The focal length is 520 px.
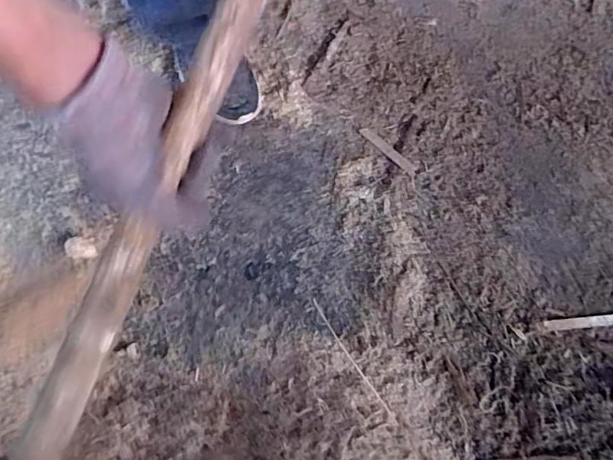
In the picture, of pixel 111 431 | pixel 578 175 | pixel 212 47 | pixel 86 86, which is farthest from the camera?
pixel 578 175

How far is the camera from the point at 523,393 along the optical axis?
27.98 inches

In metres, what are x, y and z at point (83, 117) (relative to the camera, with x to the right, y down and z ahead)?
(-0.139, -0.070, 0.321)

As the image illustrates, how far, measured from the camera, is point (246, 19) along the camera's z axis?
0.39m

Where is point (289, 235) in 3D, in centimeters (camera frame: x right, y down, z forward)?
(-2.6, 0.8, 78.0)

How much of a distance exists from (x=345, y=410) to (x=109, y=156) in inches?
18.99

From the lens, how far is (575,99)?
2.560 ft

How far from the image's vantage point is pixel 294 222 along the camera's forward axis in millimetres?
784

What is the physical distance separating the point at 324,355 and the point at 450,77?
46.9 centimetres

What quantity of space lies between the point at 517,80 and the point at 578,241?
26.5 centimetres

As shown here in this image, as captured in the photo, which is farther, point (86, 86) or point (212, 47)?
point (212, 47)

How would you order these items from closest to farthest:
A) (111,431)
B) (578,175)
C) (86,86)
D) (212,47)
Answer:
(86,86) < (212,47) < (111,431) < (578,175)

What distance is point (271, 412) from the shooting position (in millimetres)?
703

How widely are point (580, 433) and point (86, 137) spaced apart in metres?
0.71

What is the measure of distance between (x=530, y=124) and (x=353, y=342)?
1.394 ft

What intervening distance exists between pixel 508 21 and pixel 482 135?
198 millimetres

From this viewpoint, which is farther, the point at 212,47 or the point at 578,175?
the point at 578,175

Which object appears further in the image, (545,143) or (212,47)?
(545,143)

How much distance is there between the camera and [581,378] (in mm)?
716

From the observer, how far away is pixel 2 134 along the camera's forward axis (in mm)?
827

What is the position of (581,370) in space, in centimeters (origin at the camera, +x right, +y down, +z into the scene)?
(38.3, 19.6, 72.0)

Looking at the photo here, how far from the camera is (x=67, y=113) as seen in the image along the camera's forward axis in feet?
1.04

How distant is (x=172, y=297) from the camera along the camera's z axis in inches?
30.61
